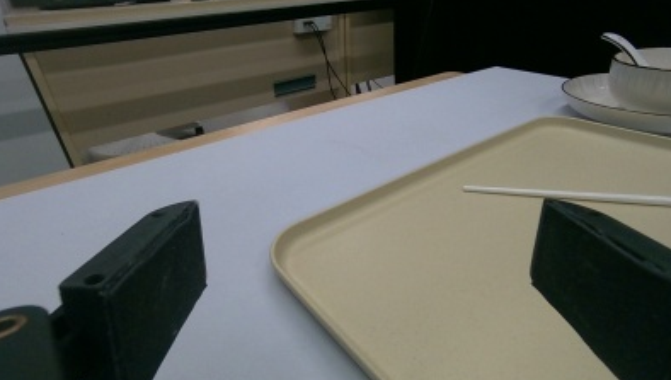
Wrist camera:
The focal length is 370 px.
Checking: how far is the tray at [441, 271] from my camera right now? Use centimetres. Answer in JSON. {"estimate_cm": 22.7}
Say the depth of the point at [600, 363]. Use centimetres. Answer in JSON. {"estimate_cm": 17.0}
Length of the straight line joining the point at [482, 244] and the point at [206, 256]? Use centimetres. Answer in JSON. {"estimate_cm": 18.7}
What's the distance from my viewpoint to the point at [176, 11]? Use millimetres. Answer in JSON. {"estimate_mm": 1073}
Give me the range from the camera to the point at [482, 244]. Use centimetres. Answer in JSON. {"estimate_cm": 24.7}
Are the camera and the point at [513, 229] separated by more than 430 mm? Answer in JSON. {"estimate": false}
